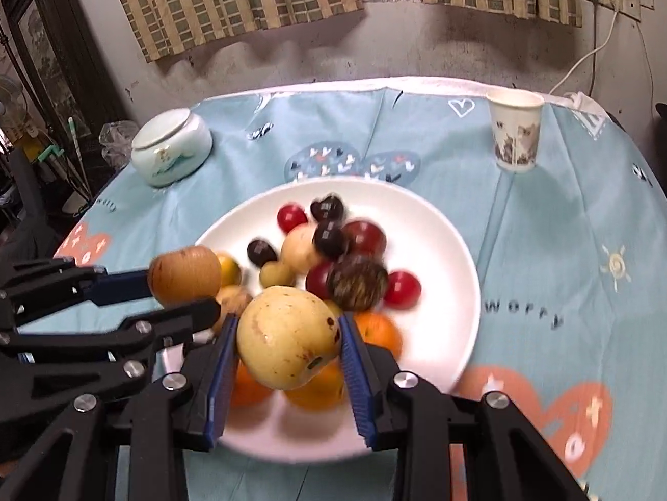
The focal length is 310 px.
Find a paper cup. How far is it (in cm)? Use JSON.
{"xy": [514, 108], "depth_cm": 23.7}
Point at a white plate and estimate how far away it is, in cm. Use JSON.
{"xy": [424, 244], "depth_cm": 24.8}
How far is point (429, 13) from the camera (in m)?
0.669
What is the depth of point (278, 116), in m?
0.495
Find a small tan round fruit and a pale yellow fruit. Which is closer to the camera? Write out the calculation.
Small tan round fruit: at (274, 274), depth ~ 25.5 cm
Pale yellow fruit: at (288, 333), depth ~ 9.7 cm
Depths: 9.7 < 25.5
Answer: pale yellow fruit
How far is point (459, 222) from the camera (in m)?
0.267
